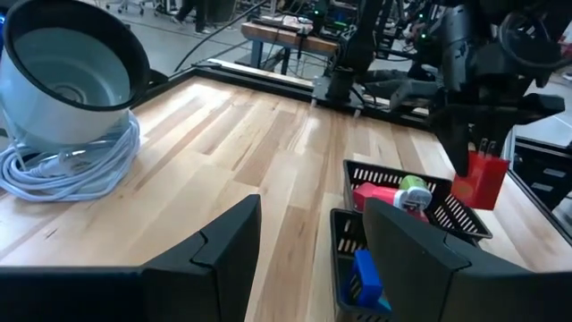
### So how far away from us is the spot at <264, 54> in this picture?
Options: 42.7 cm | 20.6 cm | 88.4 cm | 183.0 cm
183.0 cm

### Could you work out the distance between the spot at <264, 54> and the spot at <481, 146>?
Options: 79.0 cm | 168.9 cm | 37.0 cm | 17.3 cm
168.9 cm

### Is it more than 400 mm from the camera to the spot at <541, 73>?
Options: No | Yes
No

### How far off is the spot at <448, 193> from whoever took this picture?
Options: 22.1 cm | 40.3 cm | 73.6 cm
40.3 cm

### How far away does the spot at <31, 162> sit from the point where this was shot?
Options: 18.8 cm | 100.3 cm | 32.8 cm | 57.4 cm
32.8 cm

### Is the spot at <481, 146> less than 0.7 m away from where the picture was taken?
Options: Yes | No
Yes

